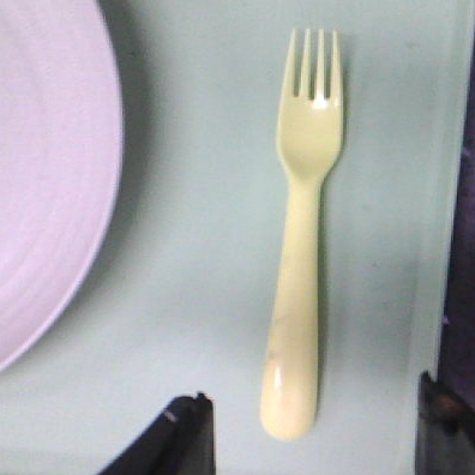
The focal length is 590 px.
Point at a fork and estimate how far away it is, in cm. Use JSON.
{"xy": [308, 140], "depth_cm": 23.0}
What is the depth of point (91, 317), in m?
0.237
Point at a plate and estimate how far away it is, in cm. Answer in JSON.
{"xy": [20, 90], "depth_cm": 23.3}
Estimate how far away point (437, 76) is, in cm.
23.3
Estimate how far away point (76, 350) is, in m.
0.237
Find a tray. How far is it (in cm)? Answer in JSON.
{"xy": [167, 318], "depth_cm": 23.7}
